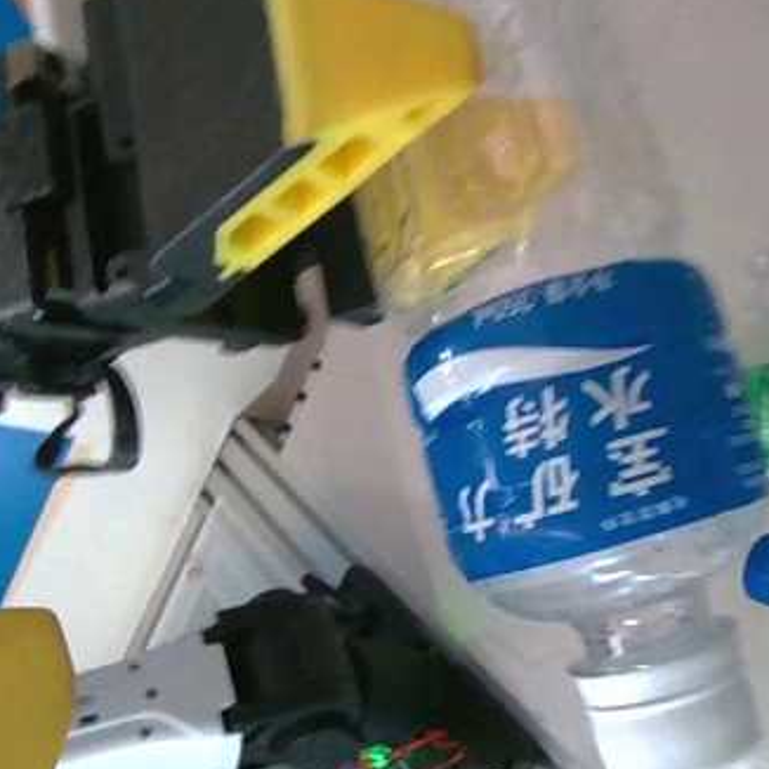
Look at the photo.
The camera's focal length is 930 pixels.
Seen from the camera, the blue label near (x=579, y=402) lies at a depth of 6.2 in.
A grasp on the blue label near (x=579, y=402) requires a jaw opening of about 2.3 in.
